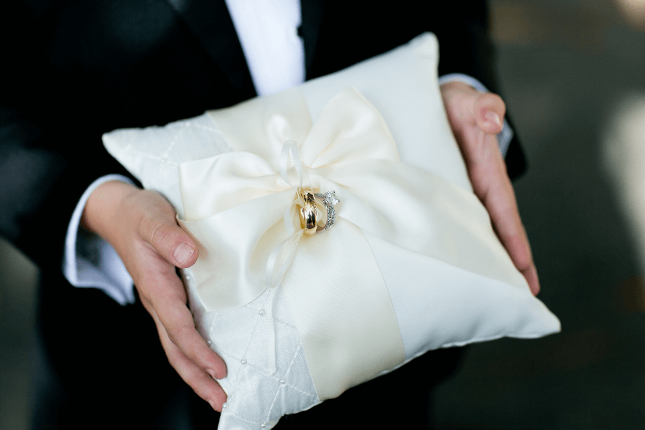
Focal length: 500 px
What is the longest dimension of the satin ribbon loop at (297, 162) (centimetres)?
2.4
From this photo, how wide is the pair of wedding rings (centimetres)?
2.3
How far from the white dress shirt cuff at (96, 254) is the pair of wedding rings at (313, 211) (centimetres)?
17.3
